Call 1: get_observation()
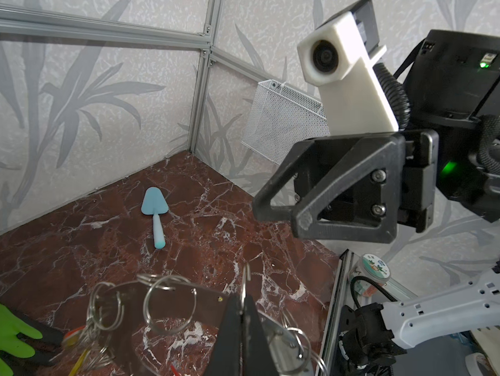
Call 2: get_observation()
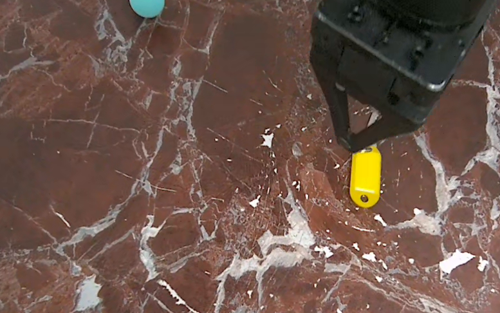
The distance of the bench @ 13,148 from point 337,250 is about 0.231 m.
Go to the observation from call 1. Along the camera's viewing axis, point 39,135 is 0.435 m out.
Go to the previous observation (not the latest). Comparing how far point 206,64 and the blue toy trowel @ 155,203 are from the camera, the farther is point 206,64.
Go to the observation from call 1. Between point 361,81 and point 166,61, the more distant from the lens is point 166,61.
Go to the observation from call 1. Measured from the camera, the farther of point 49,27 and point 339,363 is point 339,363.
